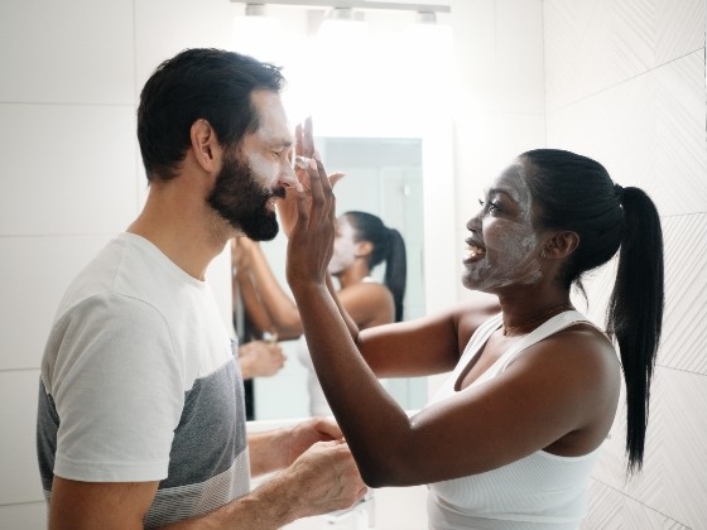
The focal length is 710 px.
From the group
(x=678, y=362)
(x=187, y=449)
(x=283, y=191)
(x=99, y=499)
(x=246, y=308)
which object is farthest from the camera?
(x=246, y=308)

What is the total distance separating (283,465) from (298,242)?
0.44 meters

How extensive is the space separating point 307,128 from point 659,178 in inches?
25.0

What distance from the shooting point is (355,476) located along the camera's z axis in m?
0.94

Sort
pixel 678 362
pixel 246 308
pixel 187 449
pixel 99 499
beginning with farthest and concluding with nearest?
pixel 246 308 → pixel 678 362 → pixel 187 449 → pixel 99 499

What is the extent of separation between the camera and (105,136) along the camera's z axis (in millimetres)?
1392

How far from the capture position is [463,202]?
1575 millimetres

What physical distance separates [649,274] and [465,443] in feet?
1.29

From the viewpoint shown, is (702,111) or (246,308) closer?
(702,111)

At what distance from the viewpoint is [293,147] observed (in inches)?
43.4

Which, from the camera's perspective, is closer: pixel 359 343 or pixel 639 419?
pixel 639 419

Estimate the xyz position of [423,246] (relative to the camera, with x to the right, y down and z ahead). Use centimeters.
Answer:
(15, -4, 154)

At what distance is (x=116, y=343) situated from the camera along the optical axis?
0.73 meters

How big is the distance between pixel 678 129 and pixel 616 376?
472mm

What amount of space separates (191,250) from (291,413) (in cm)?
64

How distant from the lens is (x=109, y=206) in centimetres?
139

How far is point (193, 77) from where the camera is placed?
893 millimetres

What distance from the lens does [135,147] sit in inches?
55.2

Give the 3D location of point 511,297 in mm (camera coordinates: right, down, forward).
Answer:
(248, 50, 1108)

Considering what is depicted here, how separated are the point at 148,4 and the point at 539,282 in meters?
0.93

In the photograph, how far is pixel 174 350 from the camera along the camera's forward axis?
0.79m

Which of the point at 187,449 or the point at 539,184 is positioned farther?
the point at 539,184

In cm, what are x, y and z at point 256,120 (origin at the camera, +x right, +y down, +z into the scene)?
(-13, -19, 93)
